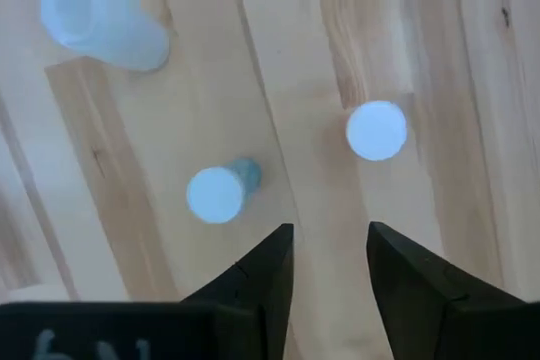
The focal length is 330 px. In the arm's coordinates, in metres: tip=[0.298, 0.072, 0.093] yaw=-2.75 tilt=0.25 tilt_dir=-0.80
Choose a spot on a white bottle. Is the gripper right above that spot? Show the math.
White bottle: pixel (104, 28)
Where the gripper would land: (331, 190)
Error right in the image ≈ -0.104 m
Error up in the image ≈ 0.083 m
Image right, in the arm's axes = (cos(yaw), sin(yaw)) = (cos(-2.75), sin(-2.75)) = (-0.924, -0.382)
Image up, in the arm's axes = (-sin(yaw), cos(yaw)) = (0.382, -0.924)
Move = error right × image right + error up × image up = -0.104 × (-0.924, -0.382) + 0.083 × (0.382, -0.924) = (0.128, -0.037) m
Target = tip + move = (0.298, 0.072) + (0.128, -0.037) = (0.426, 0.035) m
Distance to move = √(0.128² + (-0.037)²) = 0.133 m
Lined up (within 0.02 m)? 0.133 ≥ 0.02, so no
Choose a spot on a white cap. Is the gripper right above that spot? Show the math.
White cap: pixel (375, 126)
Where the gripper would land: (331, 190)
Error right in the image ≈ 0.019 m
Error up in the image ≈ 0.039 m
Image right, in the arm's axes = (cos(yaw), sin(yaw)) = (cos(-2.75), sin(-2.75)) = (-0.924, -0.382)
Image up, in the arm's axes = (-sin(yaw), cos(yaw)) = (0.382, -0.924)
Move = error right × image right + error up × image up = 0.019 × (-0.924, -0.382) + 0.039 × (0.382, -0.924) = (-0.003, -0.043) m
Target = tip + move = (0.298, 0.072) + (-0.003, -0.043) = (0.295, 0.029) m
Distance to move = √((-0.003)² + (-0.043)²) = 0.043 m
Lined up (within 0.02 m)? 0.043 ≥ 0.02, so no
